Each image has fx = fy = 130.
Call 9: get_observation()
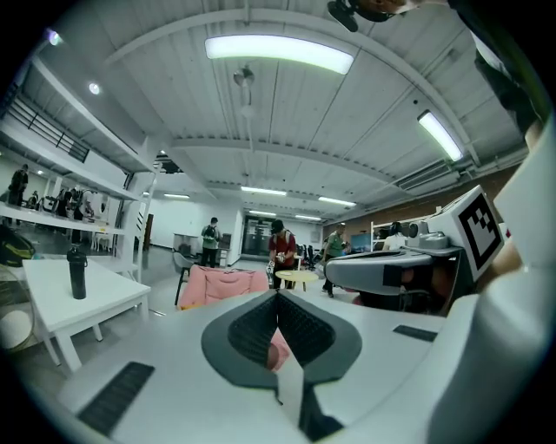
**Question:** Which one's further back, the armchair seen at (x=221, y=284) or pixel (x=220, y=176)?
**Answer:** pixel (x=220, y=176)

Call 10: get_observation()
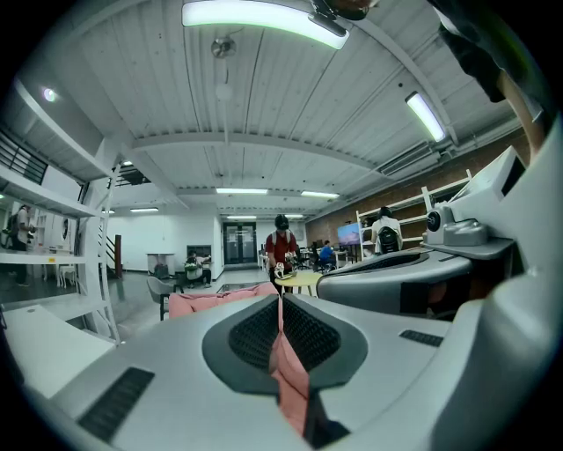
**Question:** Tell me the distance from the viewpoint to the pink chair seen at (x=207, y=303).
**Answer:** around 0.63 meters

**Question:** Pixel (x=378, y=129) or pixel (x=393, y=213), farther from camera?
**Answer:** pixel (x=393, y=213)

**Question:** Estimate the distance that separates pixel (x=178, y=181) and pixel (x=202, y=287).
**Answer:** around 3.08 meters

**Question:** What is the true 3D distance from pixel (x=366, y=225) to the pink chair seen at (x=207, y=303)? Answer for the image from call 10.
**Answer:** around 4.02 meters

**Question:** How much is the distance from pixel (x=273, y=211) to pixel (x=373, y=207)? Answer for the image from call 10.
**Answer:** around 3.57 meters

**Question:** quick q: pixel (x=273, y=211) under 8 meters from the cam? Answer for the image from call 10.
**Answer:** yes

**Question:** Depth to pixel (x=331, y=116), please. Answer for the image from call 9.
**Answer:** around 1.50 meters

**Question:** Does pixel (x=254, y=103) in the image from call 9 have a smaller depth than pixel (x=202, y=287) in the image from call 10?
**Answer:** yes

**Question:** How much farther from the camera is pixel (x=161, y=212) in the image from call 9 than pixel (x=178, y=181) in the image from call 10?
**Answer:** 1.51 meters

